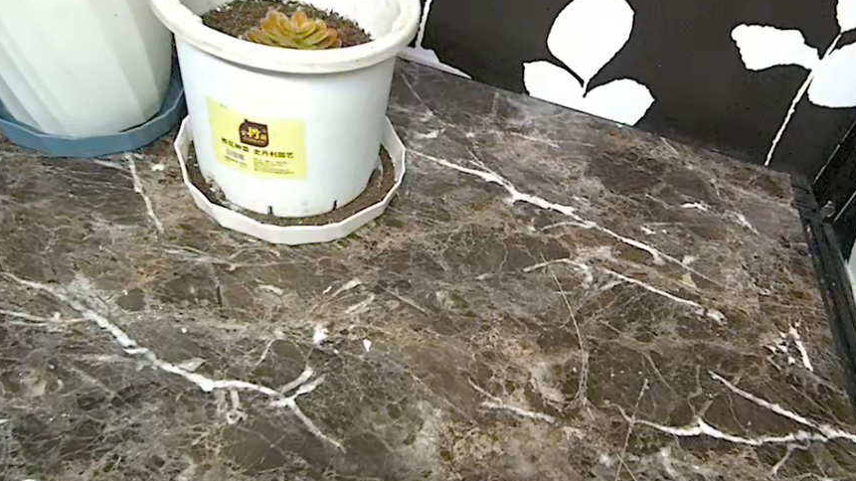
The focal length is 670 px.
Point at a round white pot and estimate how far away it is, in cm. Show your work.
Location: (286, 108)
Edge pixels: (185, 93), (416, 24)
Span in pixels = √((416 − 185)² + (93 − 24)²) = 241 px
Physical span ≈ 15.2 cm
Depth = focal length × physical span ÷ span in pixels = 670 × 15.2 ÷ 241 = 42.3 cm
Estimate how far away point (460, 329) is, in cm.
46.3
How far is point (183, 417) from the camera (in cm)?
37.2
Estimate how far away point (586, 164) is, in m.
0.63
